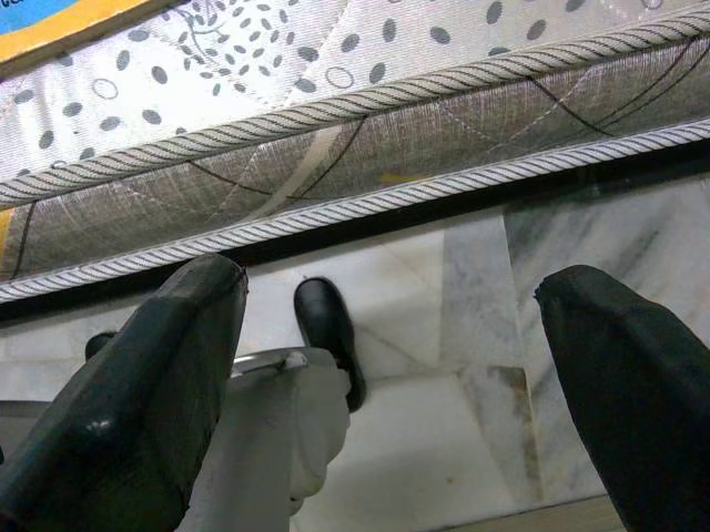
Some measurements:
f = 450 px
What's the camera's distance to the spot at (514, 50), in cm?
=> 19
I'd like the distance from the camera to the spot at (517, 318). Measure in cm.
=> 65
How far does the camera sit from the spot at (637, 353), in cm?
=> 7
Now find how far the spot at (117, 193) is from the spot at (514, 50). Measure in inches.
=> 7
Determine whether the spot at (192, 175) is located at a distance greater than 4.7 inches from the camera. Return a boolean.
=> True
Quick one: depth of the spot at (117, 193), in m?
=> 0.20
